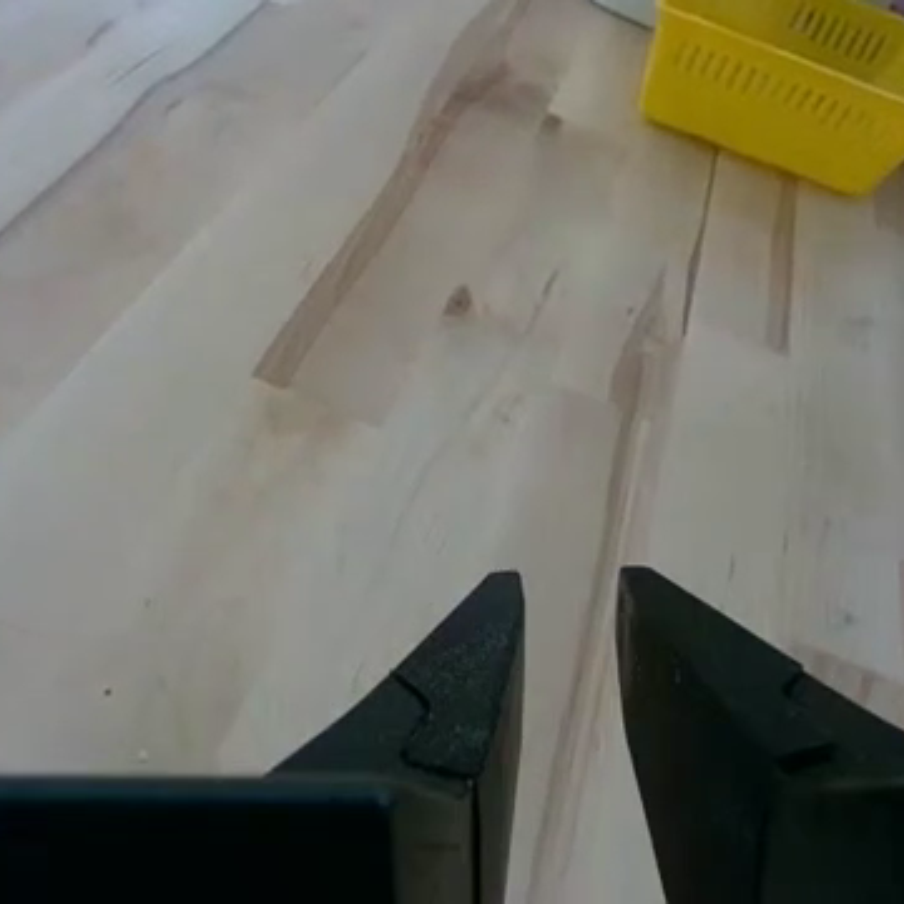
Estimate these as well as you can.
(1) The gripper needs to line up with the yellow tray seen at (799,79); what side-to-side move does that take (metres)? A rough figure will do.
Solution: Roughly 0.13 m to the right.
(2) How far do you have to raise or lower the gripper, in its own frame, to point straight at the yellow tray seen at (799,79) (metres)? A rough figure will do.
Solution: It's 0.09 m up.
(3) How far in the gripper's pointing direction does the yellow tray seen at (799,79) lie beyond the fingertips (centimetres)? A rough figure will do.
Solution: 31 cm in the pointing direction.
